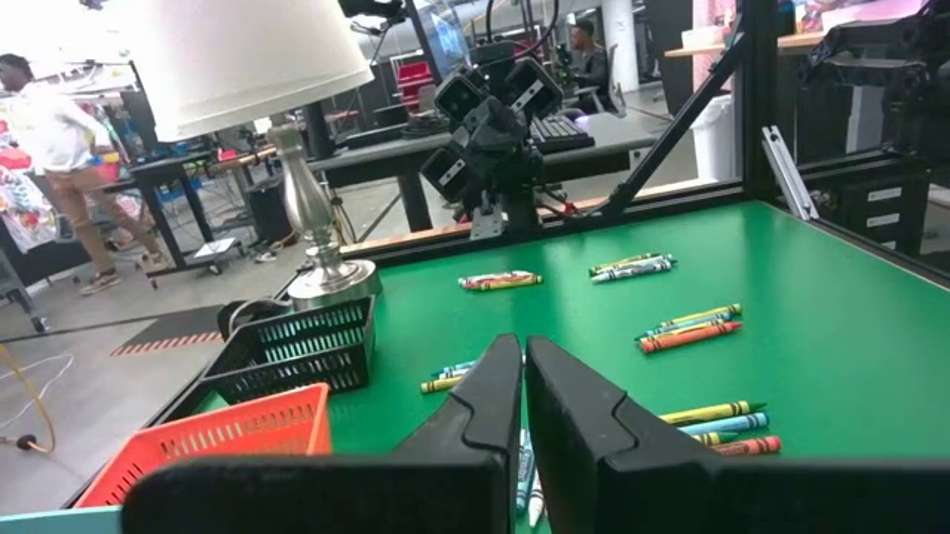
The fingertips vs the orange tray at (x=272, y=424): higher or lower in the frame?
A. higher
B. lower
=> A. higher
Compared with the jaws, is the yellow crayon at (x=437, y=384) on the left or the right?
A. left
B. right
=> A. left
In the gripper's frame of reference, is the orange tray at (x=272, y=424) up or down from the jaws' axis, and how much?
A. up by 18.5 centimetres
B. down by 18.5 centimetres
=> B. down by 18.5 centimetres
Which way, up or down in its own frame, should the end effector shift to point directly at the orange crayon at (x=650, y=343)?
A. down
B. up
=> A. down
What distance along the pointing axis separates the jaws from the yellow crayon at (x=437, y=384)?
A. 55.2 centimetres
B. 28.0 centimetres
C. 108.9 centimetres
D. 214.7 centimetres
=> B. 28.0 centimetres
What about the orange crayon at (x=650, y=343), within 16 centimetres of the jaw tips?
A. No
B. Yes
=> A. No
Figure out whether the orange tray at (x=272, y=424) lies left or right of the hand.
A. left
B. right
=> A. left
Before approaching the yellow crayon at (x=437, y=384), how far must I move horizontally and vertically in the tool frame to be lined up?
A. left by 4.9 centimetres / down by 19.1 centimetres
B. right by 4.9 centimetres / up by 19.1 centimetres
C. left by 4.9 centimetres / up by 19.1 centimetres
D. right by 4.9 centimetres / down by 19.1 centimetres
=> A. left by 4.9 centimetres / down by 19.1 centimetres
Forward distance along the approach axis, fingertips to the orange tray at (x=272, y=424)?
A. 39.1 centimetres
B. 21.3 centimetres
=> B. 21.3 centimetres
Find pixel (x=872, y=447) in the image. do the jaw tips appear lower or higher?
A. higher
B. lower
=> A. higher
